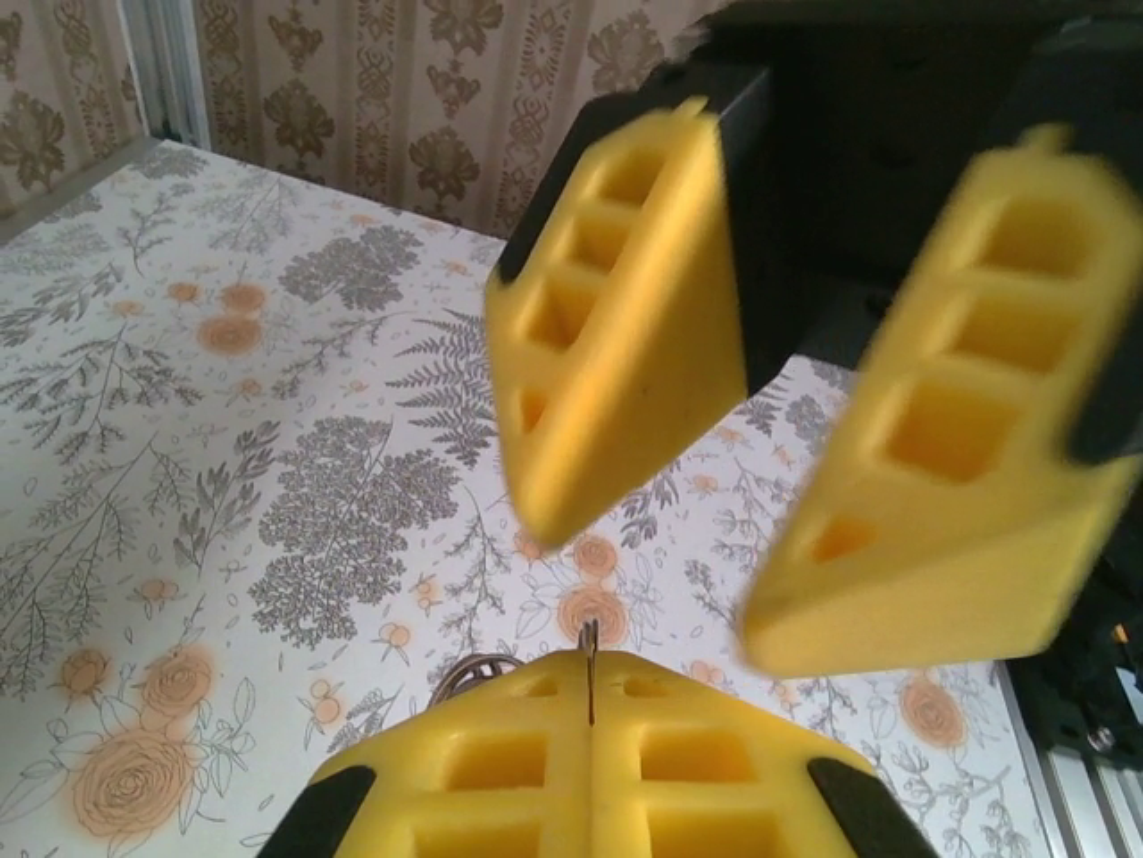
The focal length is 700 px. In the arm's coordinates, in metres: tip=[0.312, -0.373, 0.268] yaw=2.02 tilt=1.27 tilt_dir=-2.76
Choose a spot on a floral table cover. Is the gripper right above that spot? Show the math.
Floral table cover: pixel (259, 531)
Going straight down, the gripper lands: below the picture
Error right in the picture ≈ -0.128 m
Error up in the picture ≈ 0.188 m
Picture right, in the arm's axes = (cos(yaw), sin(yaw)) = (cos(2.02), sin(2.02)) = (-0.434, 0.901)
Picture up, in the arm's axes = (-sin(yaw), cos(yaw)) = (-0.901, -0.434)
Move = error right × picture right + error up × picture up = -0.128 × (-0.434, 0.901) + 0.188 × (-0.901, -0.434) = (-0.114, -0.197) m
Goal = tip + move = (0.312, -0.373) + (-0.114, -0.197) = (0.198, -0.570) m
Length of the move = √((-0.114)² + (-0.197)²) = 0.228 m
Lined up (within 0.02 m)? 0.228 ≥ 0.02, so no
